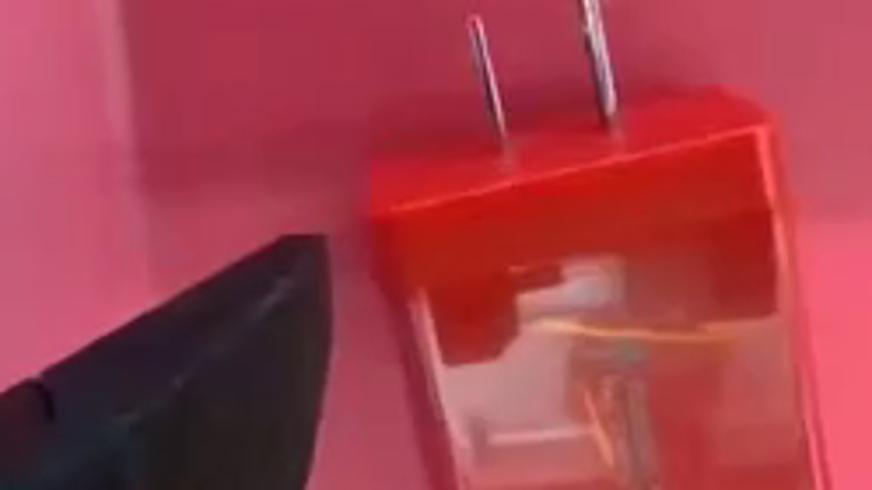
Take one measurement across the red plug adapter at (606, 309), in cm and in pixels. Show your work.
Real span ≈ 4.3 cm
Edge pixels: (411, 360), (788, 263)
Span in pixels = sqrt((788 - 411)^2 + (360 - 263)^2) = 389 px
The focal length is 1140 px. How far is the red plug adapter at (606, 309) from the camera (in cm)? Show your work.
Distance from the camera = focal length * real span / span in pixels = 1140 * 4.3 / 389 = 12.6 cm
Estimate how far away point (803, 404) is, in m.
0.13
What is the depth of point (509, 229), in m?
0.12
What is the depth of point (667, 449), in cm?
12.8
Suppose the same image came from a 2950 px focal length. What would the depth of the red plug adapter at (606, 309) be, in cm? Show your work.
Distance from the camera = focal length * real span / span in pixels = 2950 * 4.3 / 389 = 32.6 cm
